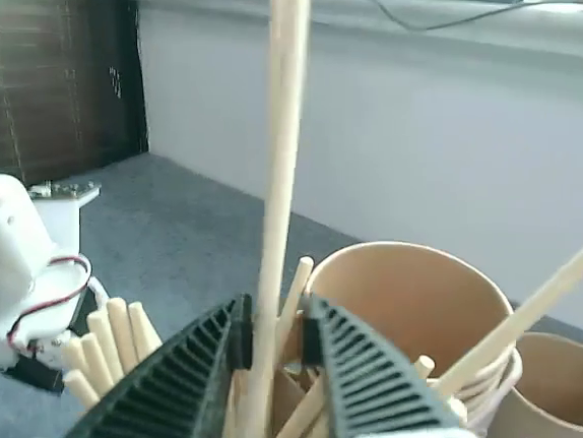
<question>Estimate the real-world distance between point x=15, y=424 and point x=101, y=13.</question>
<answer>approximately 600 mm</answer>
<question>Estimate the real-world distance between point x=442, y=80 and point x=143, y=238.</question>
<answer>approximately 365 mm</answer>
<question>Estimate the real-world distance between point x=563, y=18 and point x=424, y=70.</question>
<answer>approximately 127 mm</answer>
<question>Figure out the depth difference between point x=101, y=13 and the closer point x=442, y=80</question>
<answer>approximately 230 mm</answer>
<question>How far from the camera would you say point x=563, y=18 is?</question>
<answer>approximately 383 mm</answer>
